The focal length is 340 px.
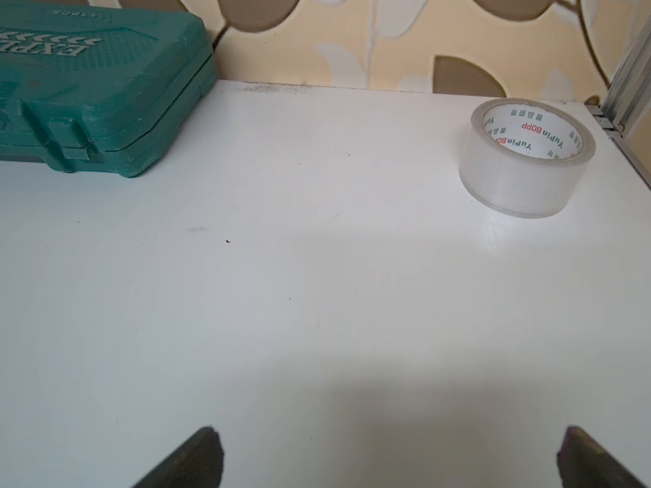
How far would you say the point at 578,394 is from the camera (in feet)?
0.536

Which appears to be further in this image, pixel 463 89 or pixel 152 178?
pixel 463 89

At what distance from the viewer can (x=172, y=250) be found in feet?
0.840

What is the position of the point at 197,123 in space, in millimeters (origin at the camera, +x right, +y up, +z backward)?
(-125, 113, -378)

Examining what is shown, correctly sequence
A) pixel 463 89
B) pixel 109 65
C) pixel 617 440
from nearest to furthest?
pixel 617 440
pixel 109 65
pixel 463 89

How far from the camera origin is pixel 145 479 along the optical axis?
8.2 centimetres

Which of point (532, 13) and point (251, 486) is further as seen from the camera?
point (532, 13)

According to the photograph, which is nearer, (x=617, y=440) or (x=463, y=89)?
(x=617, y=440)

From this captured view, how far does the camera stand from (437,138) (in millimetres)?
351

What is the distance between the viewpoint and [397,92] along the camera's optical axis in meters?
0.425

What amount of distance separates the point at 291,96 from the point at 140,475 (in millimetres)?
368

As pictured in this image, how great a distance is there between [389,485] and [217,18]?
0.443 metres

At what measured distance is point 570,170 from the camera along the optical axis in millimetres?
219

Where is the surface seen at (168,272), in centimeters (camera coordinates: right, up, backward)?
(-10.0, -1.8, -24.3)

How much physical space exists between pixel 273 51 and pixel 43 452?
15.39 inches

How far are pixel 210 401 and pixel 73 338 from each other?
0.298ft

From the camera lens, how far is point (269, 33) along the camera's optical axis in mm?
407

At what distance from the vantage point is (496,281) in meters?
0.218

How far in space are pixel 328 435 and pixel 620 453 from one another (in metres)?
0.150

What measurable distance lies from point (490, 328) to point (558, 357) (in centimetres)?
4.2

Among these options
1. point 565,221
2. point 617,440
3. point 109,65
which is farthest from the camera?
point 109,65

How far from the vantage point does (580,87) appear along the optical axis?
376 mm

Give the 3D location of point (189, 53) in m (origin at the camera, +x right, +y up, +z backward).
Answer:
(-0.122, 0.166, -0.352)
